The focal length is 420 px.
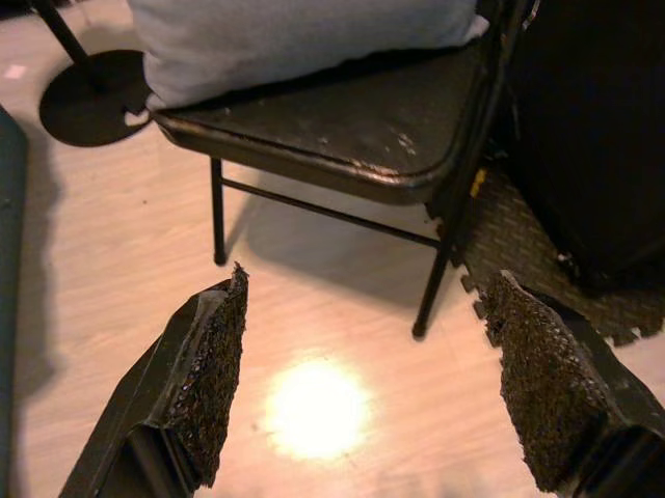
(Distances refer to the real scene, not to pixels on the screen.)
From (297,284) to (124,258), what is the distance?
0.36 m

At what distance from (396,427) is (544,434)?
659 millimetres

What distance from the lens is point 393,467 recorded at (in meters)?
0.66

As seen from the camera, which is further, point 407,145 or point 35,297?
point 35,297

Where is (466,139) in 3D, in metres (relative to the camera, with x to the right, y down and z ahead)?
(0.144, -0.114, 0.452)

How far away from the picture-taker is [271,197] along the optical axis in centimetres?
71.7

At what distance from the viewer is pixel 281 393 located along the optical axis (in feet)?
2.34

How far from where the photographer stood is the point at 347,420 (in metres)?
0.69

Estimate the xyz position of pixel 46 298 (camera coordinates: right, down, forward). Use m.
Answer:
(-0.573, 0.108, 0.830)

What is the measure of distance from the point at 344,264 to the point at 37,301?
616 mm

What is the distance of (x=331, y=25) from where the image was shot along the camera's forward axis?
0.42 meters

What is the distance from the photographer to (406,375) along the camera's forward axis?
0.72 m

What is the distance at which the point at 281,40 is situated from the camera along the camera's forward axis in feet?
1.38

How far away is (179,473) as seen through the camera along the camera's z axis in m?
0.07

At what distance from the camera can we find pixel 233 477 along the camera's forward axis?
0.66 m

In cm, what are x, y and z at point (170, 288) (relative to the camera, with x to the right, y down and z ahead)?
(-31.8, 8.8, 81.8)

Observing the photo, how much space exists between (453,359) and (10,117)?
107.4 centimetres

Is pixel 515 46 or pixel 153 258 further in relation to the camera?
pixel 153 258

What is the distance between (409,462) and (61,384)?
0.64 metres

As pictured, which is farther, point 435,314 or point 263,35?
point 435,314

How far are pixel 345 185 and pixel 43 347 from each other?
717mm
